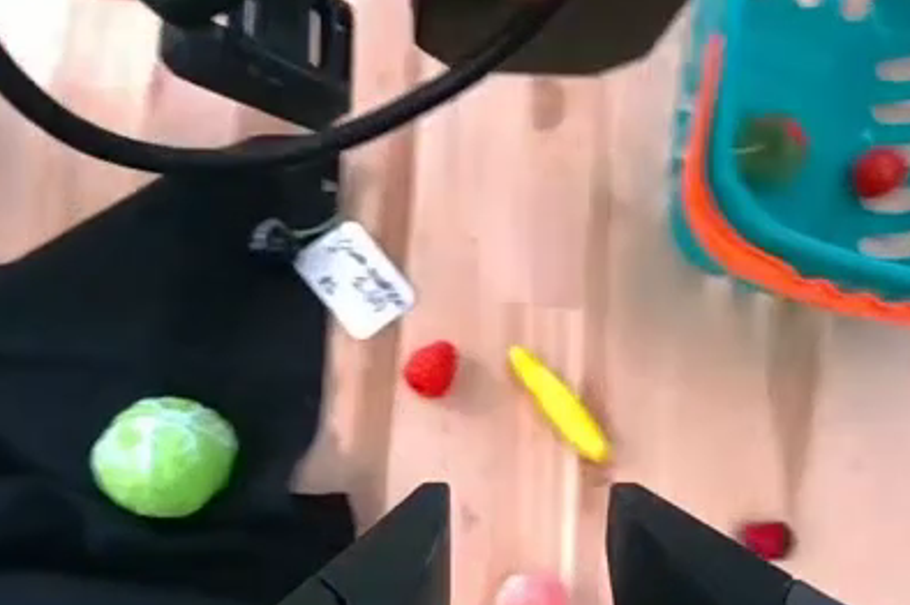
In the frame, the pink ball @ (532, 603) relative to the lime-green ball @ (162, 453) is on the right.
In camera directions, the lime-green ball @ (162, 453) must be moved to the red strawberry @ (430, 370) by 101 mm to the right, 33 mm up and 48 mm forward.
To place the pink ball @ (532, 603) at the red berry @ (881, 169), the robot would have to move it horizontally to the right in the image.
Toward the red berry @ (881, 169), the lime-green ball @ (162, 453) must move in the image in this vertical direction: up.
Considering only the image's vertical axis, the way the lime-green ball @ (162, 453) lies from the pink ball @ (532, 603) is up.
